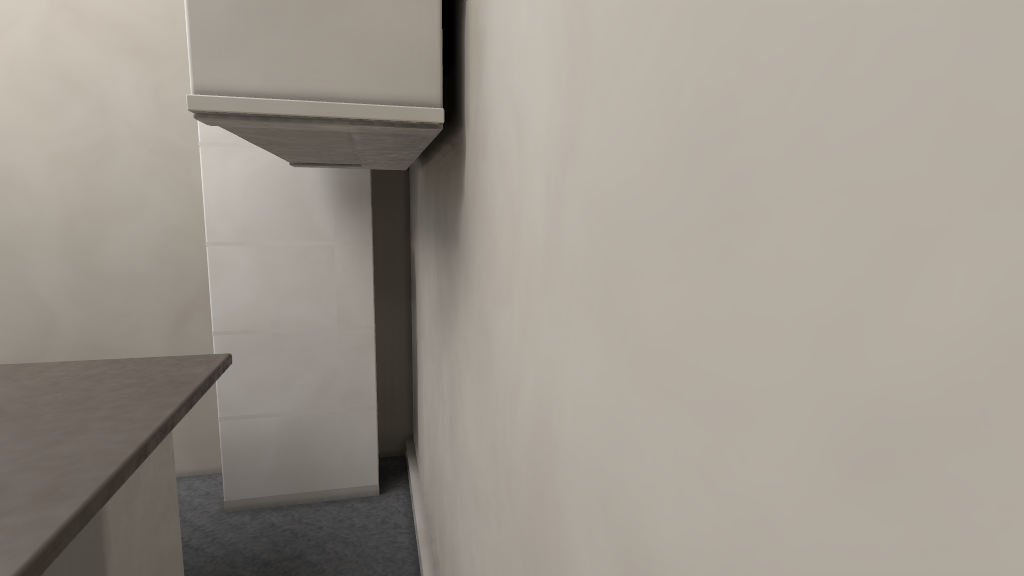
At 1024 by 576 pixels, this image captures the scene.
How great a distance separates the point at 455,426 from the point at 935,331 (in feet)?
3.616

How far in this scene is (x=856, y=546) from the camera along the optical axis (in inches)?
7.54

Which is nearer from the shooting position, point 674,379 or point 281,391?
point 674,379

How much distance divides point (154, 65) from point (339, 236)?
1043 mm

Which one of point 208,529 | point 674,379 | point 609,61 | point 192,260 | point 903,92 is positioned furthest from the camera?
point 192,260

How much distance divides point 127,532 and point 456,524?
0.779 m

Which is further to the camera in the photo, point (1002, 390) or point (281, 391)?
point (281, 391)

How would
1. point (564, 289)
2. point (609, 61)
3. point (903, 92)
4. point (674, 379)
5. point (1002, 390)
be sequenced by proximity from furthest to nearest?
1. point (564, 289)
2. point (609, 61)
3. point (674, 379)
4. point (903, 92)
5. point (1002, 390)

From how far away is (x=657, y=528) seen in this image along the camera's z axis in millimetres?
330

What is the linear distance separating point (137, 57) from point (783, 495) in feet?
8.959

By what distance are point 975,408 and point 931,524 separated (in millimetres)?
40

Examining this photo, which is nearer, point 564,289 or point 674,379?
point 674,379

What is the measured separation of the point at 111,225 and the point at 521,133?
2.335 metres

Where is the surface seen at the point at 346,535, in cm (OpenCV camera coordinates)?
(-61.7, 92.3, 203.2)

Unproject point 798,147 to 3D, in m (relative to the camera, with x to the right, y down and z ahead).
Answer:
(0.112, -0.055, 0.213)

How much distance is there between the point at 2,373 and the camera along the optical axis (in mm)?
1528

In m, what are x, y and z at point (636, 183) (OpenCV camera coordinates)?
(0.079, -0.066, 0.345)

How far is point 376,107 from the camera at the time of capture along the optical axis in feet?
2.989

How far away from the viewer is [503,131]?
0.691 m

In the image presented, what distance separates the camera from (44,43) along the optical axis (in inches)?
82.81

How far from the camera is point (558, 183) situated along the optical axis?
49.1 cm

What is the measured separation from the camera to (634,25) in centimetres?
34.3

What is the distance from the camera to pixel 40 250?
2198 millimetres
